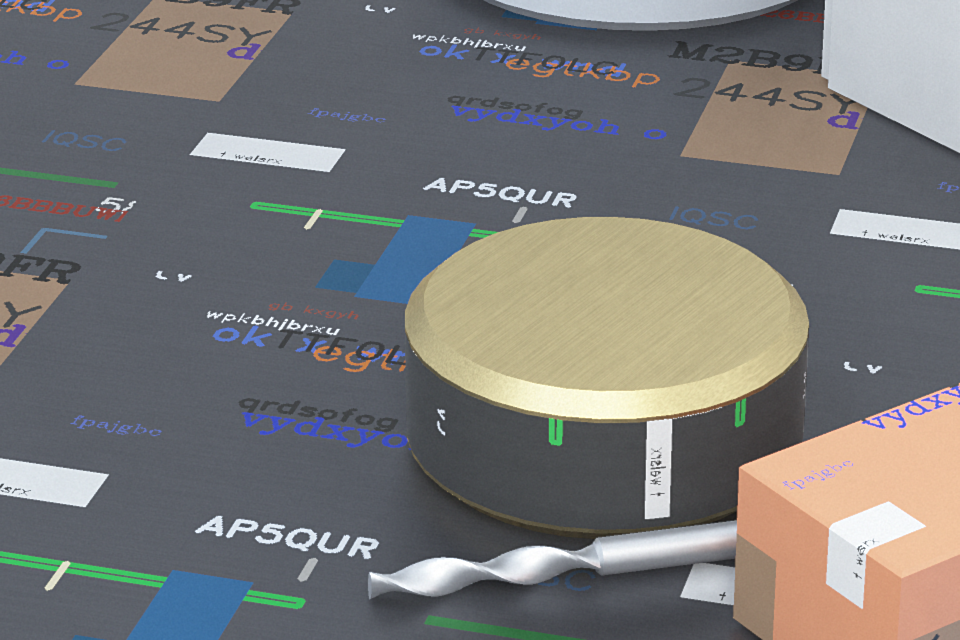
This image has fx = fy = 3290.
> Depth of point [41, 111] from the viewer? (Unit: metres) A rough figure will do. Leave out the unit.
0.86
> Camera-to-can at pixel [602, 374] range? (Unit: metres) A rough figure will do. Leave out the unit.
0.66
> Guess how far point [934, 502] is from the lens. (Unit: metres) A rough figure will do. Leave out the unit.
0.62
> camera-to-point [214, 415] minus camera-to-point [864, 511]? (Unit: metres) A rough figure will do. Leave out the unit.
0.11
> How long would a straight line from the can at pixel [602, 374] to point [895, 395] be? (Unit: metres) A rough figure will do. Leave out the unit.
0.09
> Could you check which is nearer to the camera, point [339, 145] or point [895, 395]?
point [895, 395]
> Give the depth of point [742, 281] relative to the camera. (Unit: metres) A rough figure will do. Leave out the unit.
0.70
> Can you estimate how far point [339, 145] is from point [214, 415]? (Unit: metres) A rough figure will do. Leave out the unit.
0.14
